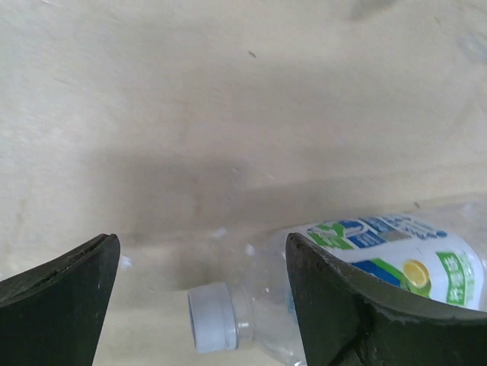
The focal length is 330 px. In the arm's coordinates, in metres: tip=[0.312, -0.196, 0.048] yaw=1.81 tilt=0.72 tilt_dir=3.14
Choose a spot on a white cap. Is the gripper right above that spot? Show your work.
White cap: pixel (209, 297)
Spot straight below the gripper: (191, 219)
Offset right in the picture ~ 0.006 m
Offset up in the picture ~ -0.032 m
Picture right, in the arm's axes = (cos(yaw), sin(yaw)) = (cos(1.81), sin(1.81)) = (-0.237, 0.972)
Picture up, in the arm's axes = (-sin(yaw), cos(yaw)) = (-0.972, -0.237)
Move = offset right * picture right + offset up * picture up = 0.006 * (-0.237, 0.972) + (-0.032) * (-0.972, -0.237) = (0.030, 0.013) m
Goal = tip + move = (0.312, -0.196) + (0.030, 0.013) = (0.342, -0.183) m
Length of the move = sqrt(0.030**2 + 0.013**2) = 0.033 m
Lined up (within 0.02 m)? 0.033 >= 0.02, so no
